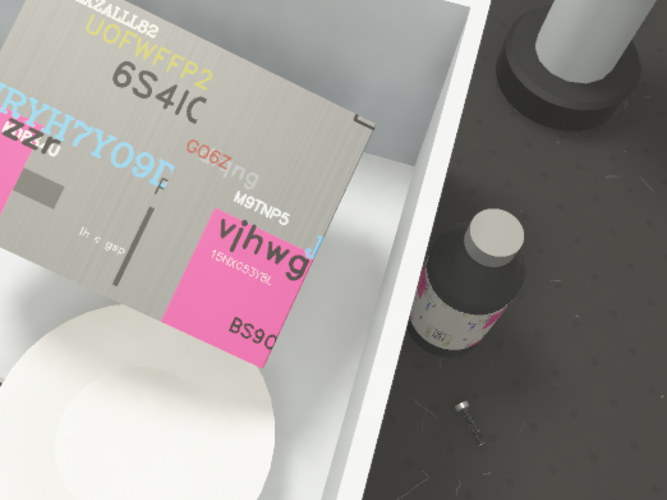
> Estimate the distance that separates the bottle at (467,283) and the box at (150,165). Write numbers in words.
Nineteen centimetres
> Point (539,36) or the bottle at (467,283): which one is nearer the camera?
The bottle at (467,283)
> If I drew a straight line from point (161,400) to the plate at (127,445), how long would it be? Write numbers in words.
Three centimetres
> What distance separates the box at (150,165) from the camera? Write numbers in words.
Forty-three centimetres
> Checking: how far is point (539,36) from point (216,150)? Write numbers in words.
Thirty-one centimetres
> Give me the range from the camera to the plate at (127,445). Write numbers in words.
Forty-seven centimetres
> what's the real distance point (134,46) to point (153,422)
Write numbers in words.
Twenty-three centimetres
